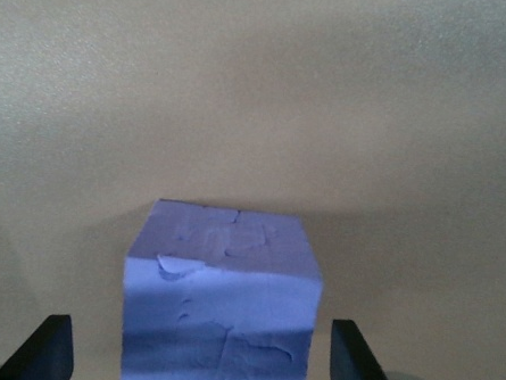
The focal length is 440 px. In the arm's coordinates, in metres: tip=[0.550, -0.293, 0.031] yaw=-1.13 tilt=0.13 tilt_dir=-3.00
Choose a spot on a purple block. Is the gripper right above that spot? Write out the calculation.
Purple block: at (216, 335)
Where the gripper would land: (202, 341)
Gap right in the picture ≈ 0.007 m
Gap up in the picture ≈ 0.018 m
Picture right, in the arm's axes = (cos(yaw), sin(yaw)) = (cos(-1.13), sin(-1.13)) = (0.427, -0.904)
Picture up, in the arm's axes = (-sin(yaw), cos(yaw)) = (0.904, 0.427)
Move = gap right × picture right + gap up × picture up = 0.007 × (0.427, -0.904) + 0.018 × (0.904, 0.427) = (0.019, 0.001) m
Goal = tip + move = (0.550, -0.293) + (0.019, 0.001) = (0.569, -0.292) m
Distance to move = √(0.019² + 0.001²) = 0.019 m
Lined up (within 0.02 m)? 0.019 < 0.02, so yes
